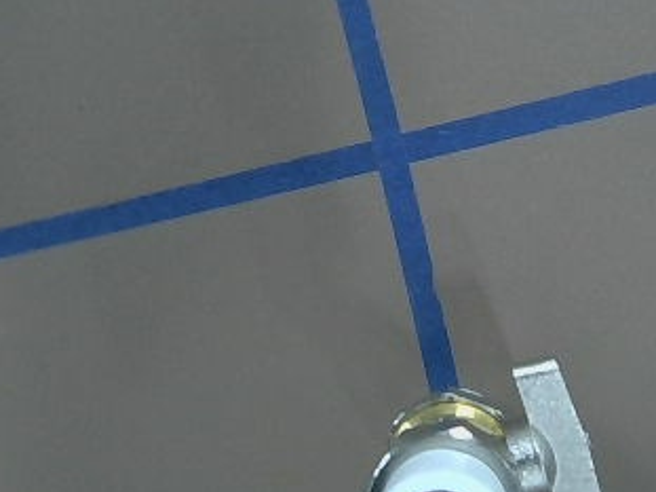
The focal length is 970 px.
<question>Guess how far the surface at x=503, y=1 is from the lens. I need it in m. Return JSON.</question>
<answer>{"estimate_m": 0.306}</answer>
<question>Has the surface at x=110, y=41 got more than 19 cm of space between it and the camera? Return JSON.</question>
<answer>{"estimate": true}</answer>
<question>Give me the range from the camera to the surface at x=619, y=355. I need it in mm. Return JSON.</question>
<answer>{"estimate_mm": 307}</answer>
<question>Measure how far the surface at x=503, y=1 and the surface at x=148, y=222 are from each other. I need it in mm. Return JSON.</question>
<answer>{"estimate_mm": 139}</answer>
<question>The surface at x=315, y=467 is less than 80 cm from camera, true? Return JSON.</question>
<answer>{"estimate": true}</answer>
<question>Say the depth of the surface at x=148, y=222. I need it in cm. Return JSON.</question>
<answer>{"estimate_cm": 33.4}</answer>
